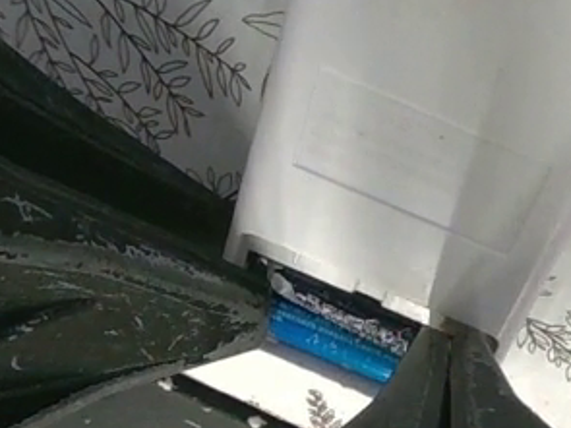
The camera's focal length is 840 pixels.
please estimate depth for pixel (258, 33)

15.0 cm

Tell me the distance from the viewpoint to pixel (171, 316).

13.9 cm

Is pixel (506, 231) further away from the camera than pixel (260, 64)? Yes or no?

no

What distance separates pixel (465, 229) from the camera?

13.1 cm

What's the 3D distance pixel (465, 229) to pixel (506, 231)?

0.6 cm

